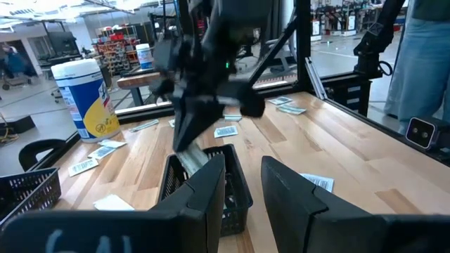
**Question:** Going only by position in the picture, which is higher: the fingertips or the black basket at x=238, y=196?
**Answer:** the fingertips

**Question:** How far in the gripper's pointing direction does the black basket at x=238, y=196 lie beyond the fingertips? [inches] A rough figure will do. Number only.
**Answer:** 7

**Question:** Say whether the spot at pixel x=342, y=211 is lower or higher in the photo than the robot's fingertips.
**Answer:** lower

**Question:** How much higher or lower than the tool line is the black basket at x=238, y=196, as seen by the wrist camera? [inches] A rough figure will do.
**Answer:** down: 6

